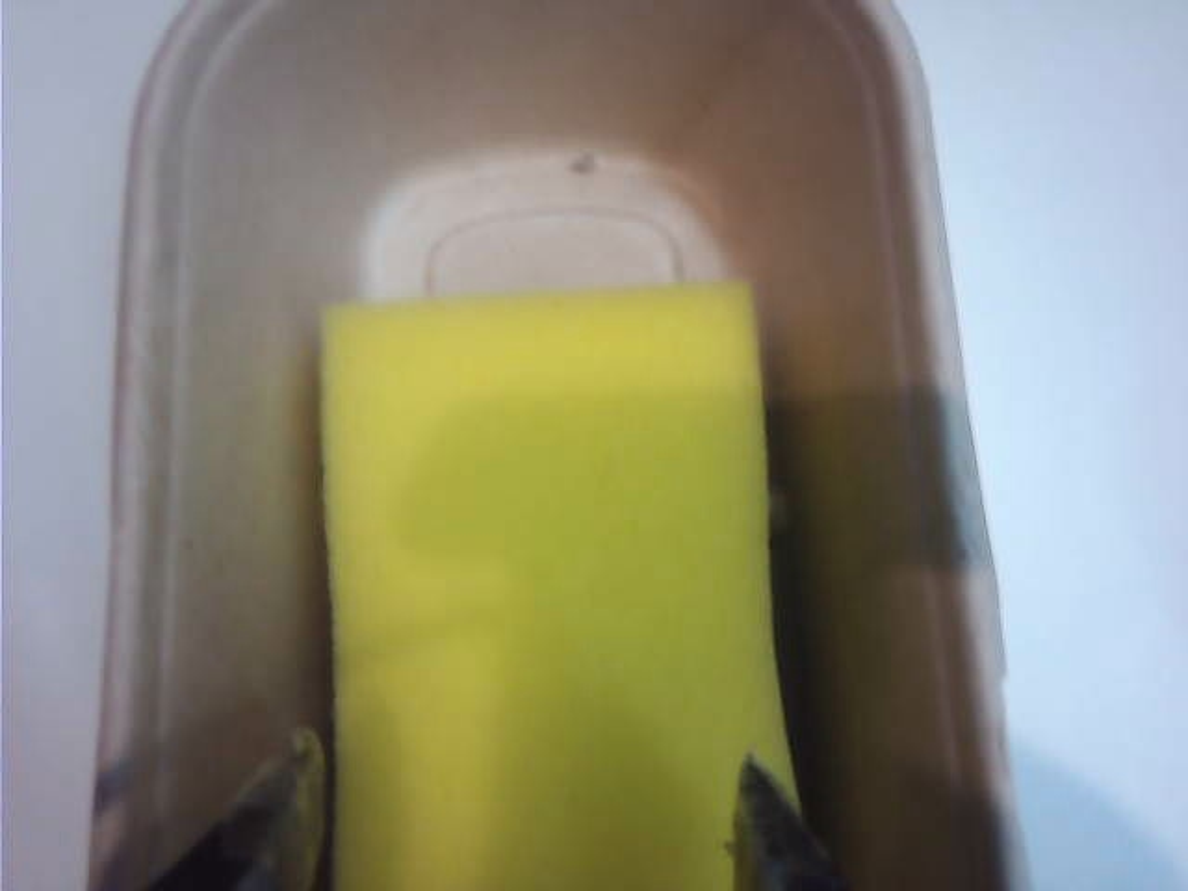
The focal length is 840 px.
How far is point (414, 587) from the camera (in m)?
0.119
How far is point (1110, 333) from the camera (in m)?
0.157
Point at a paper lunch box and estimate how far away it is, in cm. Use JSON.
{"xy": [166, 463], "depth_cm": 11.4}
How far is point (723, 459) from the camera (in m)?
0.122
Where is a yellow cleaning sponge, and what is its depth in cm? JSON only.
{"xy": [548, 557], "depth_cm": 12.0}
